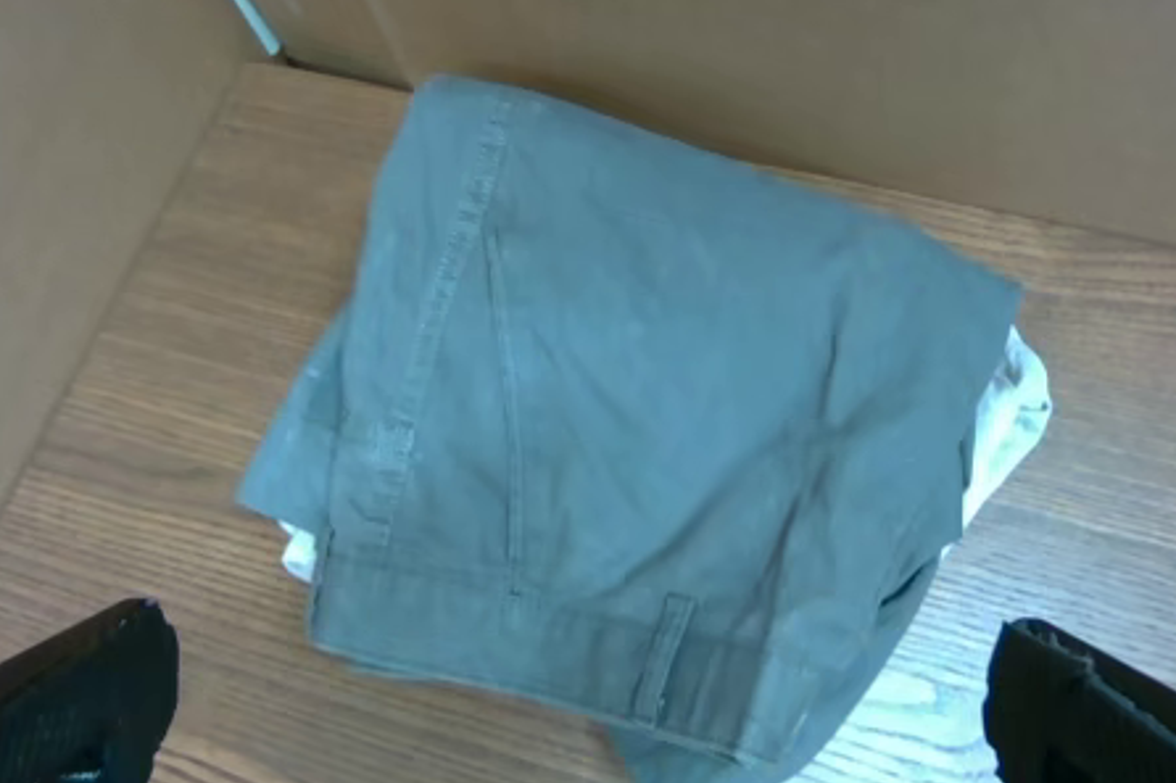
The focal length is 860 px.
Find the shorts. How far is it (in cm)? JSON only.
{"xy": [636, 428], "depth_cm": 34.6}
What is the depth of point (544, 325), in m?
0.355
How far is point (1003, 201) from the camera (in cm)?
46.0
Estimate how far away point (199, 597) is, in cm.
42.6
